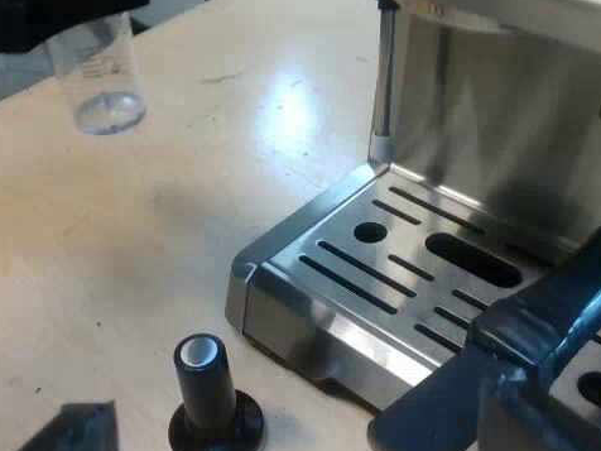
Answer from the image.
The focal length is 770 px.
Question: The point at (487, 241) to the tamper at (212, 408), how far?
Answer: I get 17.5 cm.

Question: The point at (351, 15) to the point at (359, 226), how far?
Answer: I get 38.7 cm.

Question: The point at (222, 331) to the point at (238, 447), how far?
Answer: I get 9.3 cm.

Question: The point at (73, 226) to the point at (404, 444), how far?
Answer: I get 38.9 cm.

